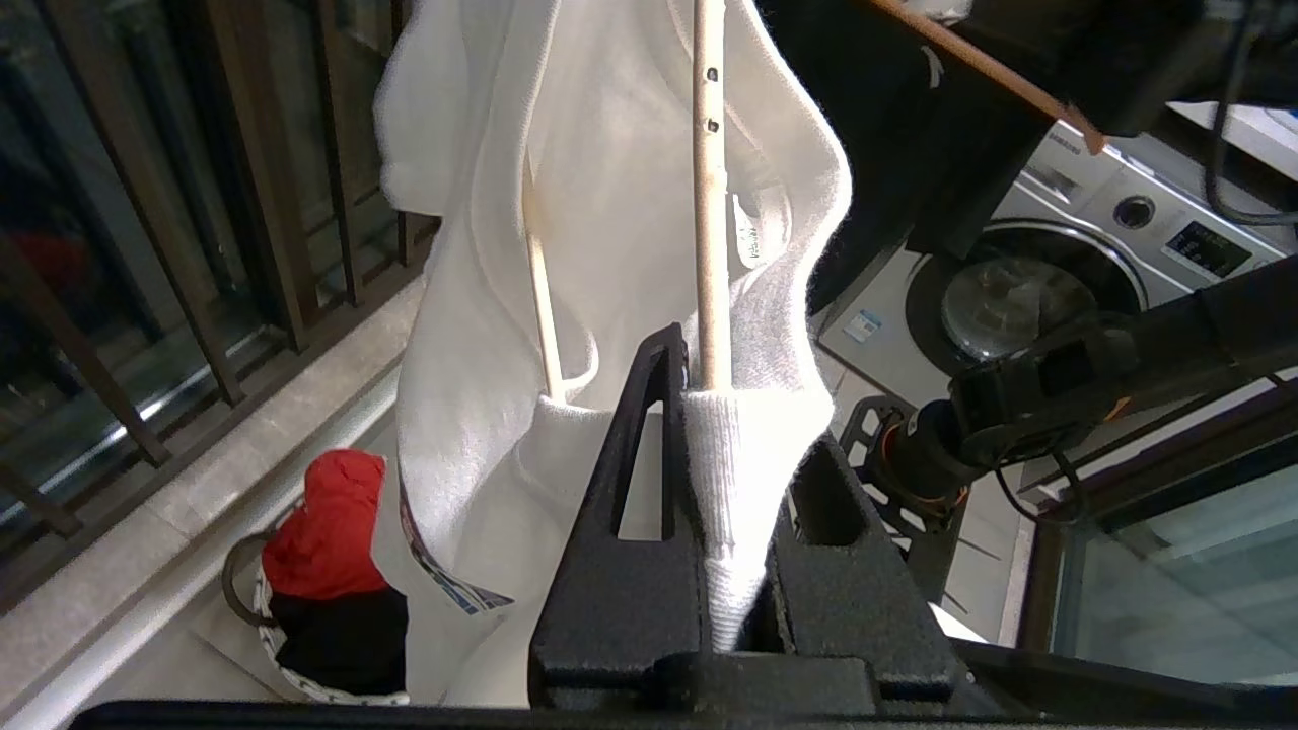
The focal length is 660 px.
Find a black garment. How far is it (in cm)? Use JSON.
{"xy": [345, 647], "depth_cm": 85.6}
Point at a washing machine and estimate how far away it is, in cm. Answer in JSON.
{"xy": [1101, 241], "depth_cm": 109.6}
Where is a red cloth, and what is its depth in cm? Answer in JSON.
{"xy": [317, 564], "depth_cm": 87.1}
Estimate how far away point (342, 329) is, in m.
1.094
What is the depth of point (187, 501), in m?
0.876
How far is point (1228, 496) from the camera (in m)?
1.209
